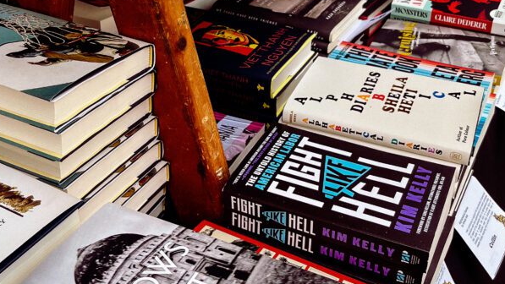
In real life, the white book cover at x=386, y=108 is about 0.21 metres long.
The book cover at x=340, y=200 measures 0.12 metres across.
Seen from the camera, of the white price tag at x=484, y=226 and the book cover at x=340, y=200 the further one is the white price tag.
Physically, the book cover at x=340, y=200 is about 0.21 metres in length.
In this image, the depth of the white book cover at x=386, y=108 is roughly 0.91 metres.
